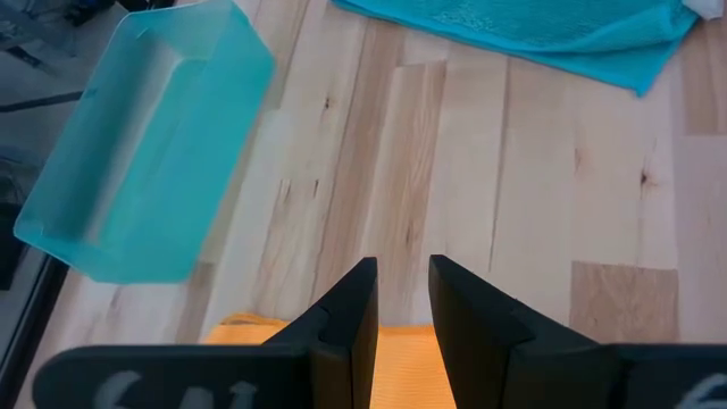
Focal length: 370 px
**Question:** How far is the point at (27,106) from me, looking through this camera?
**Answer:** 257.1 cm

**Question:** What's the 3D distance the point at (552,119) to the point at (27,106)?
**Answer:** 349.3 cm

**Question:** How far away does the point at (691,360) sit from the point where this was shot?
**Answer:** 3.4 cm

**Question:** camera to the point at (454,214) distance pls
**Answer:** 24.7 cm

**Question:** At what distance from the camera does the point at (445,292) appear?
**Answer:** 8.6 cm

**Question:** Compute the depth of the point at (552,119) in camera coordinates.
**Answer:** 23.9 cm

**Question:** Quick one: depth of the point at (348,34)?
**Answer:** 34.5 cm

